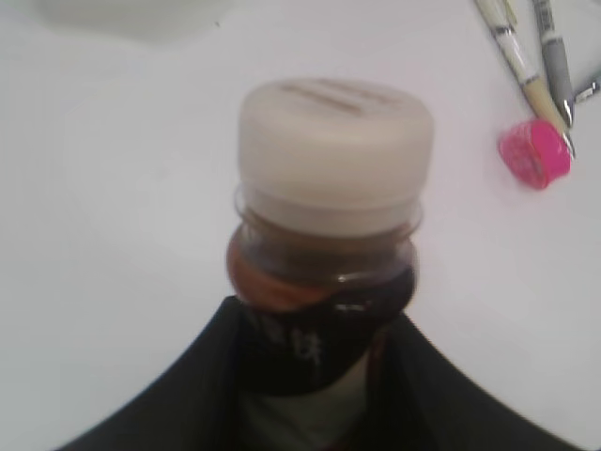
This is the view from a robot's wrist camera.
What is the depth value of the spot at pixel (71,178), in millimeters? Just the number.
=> 290
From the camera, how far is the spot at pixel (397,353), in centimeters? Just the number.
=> 9.0
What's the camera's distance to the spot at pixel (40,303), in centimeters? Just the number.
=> 28.2
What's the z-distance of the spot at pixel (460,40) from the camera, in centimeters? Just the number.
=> 30.1
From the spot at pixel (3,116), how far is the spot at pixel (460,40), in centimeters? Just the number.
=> 29.5
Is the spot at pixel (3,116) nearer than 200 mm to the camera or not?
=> No
